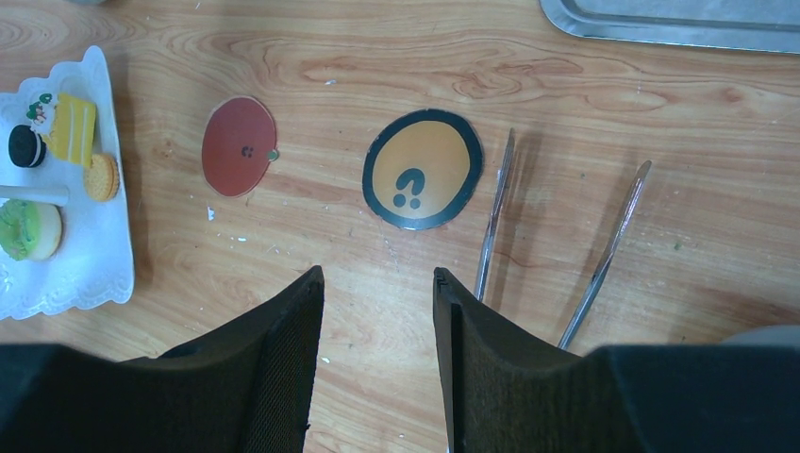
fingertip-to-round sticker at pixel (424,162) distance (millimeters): 156
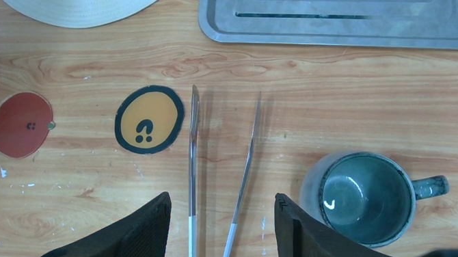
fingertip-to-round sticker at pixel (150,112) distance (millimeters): 248
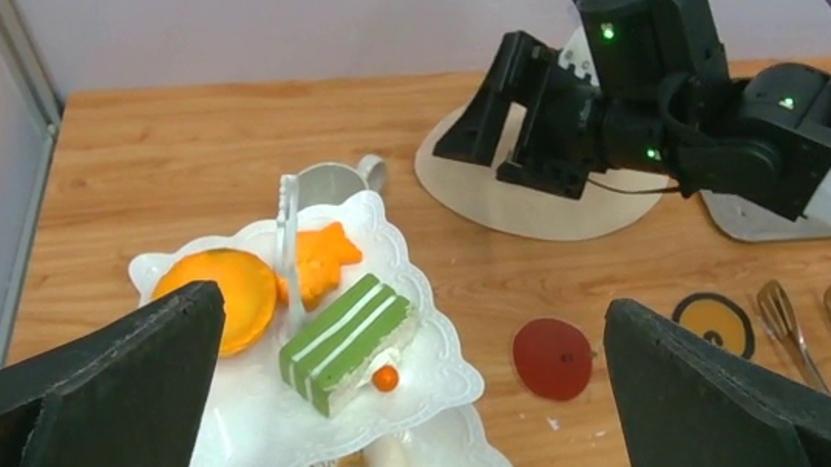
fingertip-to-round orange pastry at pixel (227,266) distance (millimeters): 210
